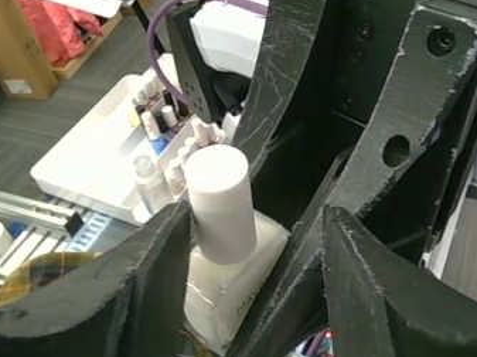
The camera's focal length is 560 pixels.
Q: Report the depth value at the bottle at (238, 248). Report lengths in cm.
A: That's 14.5 centimetres.
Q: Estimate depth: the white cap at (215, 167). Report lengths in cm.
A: Its depth is about 13.3 centimetres.
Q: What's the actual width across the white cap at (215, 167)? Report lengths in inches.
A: Around 0.6 inches across.
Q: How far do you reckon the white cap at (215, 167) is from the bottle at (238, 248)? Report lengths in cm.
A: Looks like 2.5 centimetres.
